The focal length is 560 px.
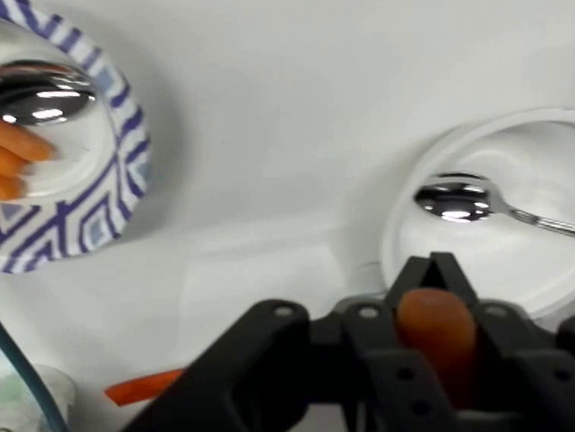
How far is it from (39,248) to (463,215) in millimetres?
249

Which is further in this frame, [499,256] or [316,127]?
[499,256]

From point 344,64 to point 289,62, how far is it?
3.0 centimetres

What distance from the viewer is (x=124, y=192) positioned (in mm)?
294

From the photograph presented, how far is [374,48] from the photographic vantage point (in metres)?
0.30

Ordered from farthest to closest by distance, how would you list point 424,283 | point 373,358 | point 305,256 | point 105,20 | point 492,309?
1. point 305,256
2. point 105,20
3. point 424,283
4. point 492,309
5. point 373,358

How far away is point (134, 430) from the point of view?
3.55 inches

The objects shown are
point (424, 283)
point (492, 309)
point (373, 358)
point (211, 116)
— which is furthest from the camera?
point (211, 116)

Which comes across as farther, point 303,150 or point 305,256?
point 305,256

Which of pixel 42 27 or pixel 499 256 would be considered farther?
pixel 499 256

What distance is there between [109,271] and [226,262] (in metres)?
0.08

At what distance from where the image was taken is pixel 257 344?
112 millimetres

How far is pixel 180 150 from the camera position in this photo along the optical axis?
0.33 m

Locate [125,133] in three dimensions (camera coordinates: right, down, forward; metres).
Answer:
(-0.077, -0.039, 0.275)

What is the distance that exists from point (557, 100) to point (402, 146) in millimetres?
97

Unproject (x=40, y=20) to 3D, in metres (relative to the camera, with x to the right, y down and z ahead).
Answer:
(-0.104, -0.082, 0.245)

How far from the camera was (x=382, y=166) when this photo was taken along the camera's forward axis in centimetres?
34.7

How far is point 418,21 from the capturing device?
297 millimetres

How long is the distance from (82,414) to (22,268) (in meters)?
0.20

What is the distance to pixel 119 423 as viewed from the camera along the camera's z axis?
463 millimetres

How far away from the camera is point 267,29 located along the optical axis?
29.2cm

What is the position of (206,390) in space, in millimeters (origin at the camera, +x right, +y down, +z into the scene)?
(-14, 31, 99)

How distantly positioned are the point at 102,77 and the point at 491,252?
0.896 feet
